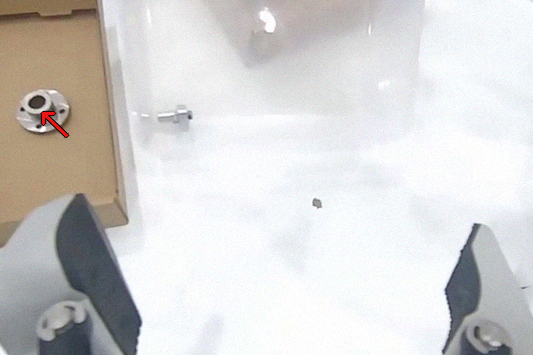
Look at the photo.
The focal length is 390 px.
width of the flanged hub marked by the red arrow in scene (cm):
5.6
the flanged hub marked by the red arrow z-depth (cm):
42.0
